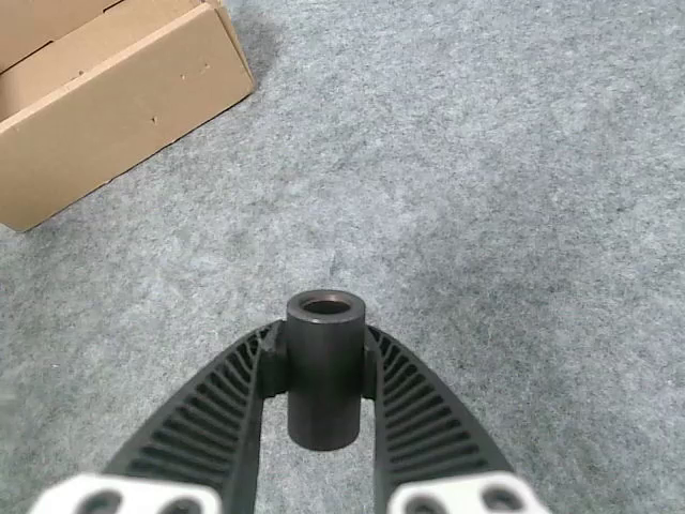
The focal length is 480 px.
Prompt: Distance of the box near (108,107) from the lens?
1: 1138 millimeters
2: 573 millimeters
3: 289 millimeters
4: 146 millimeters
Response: 3

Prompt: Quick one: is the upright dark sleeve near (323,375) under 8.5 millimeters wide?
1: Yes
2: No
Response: 2

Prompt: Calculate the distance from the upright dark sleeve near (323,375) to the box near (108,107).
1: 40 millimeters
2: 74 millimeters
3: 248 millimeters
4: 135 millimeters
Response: 3

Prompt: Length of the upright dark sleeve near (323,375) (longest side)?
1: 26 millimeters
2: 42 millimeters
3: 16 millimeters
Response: 2

